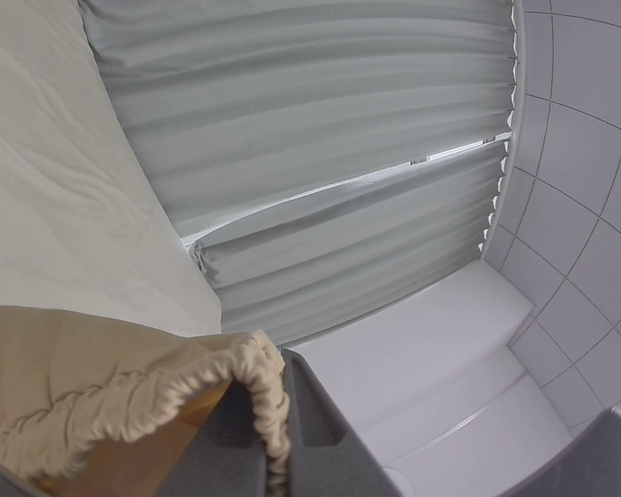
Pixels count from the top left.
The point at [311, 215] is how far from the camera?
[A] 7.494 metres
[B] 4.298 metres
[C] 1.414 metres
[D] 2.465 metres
C
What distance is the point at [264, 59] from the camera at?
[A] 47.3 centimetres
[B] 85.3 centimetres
B
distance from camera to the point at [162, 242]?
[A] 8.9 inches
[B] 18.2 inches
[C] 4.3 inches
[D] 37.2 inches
D
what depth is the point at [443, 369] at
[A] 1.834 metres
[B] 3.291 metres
A
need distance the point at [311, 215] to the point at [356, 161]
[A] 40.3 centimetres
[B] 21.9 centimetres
A
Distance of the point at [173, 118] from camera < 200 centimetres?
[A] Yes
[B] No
A
